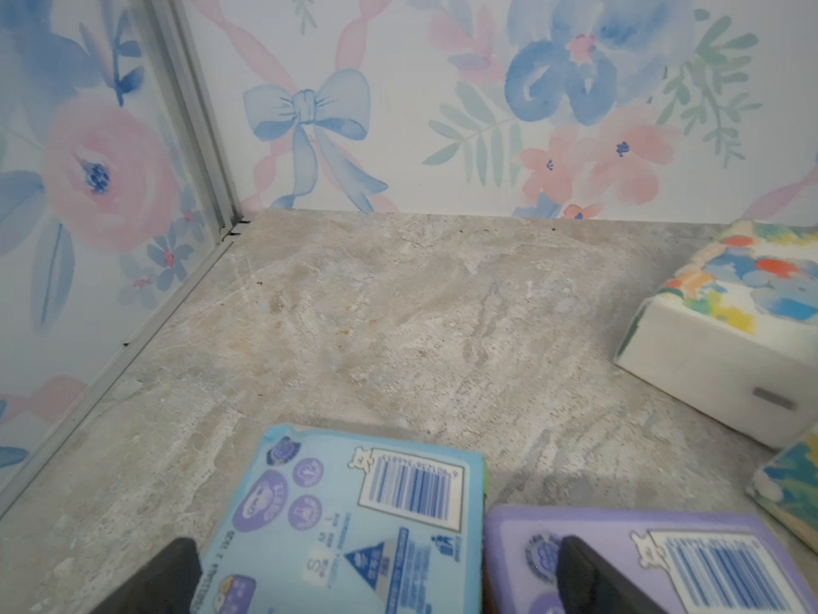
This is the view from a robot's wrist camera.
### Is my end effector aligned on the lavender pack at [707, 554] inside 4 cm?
Nope.

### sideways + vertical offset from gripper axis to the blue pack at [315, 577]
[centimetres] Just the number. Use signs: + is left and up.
2.0, -2.7

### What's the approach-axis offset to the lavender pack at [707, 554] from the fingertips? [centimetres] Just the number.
1.4

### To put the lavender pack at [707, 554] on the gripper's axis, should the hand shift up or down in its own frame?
down

